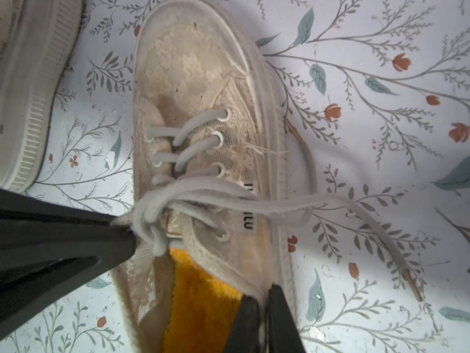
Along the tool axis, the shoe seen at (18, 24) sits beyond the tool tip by 16.3cm.
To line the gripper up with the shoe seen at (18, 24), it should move 22.1cm left and 11.4cm up.
